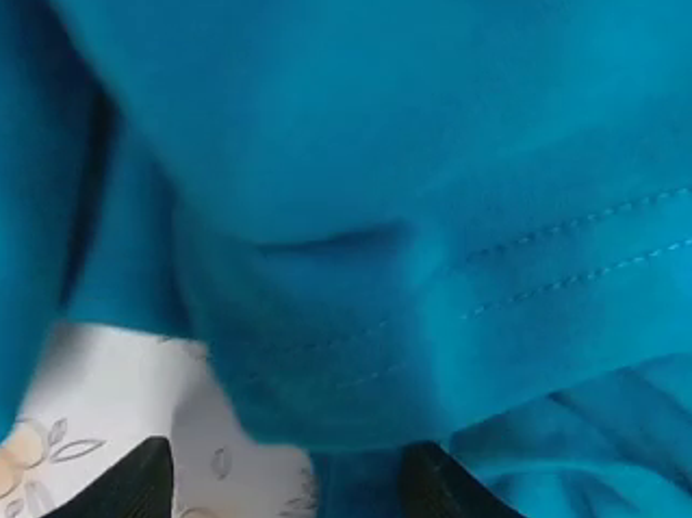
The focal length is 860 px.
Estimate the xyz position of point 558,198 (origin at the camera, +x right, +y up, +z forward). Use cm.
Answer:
(2.7, 0.7, 11.1)

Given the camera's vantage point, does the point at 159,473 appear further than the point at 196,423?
No

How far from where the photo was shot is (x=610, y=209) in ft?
0.370

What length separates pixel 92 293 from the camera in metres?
0.131

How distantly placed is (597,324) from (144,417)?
0.266 feet

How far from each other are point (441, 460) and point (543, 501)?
0.080 ft

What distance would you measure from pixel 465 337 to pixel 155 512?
2.05 inches

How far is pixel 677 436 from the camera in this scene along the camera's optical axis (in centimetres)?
13.6

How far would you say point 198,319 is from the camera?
12.3 cm

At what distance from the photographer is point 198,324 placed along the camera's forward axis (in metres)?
0.124

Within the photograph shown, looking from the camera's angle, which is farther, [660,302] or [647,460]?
[647,460]

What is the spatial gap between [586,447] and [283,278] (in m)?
0.061

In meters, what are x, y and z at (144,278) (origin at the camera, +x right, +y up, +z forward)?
(-0.031, -0.003, 0.129)

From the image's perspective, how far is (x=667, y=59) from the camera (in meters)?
0.100

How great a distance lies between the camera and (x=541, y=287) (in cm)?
11.5

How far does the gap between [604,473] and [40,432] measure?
99 millimetres

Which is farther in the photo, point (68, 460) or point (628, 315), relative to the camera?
point (68, 460)

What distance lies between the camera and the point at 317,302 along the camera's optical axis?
112 millimetres

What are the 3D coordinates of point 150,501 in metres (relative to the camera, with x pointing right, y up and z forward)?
(-0.028, -0.035, 0.120)

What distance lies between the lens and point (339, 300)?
0.112 m

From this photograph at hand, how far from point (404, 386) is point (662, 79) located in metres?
0.050
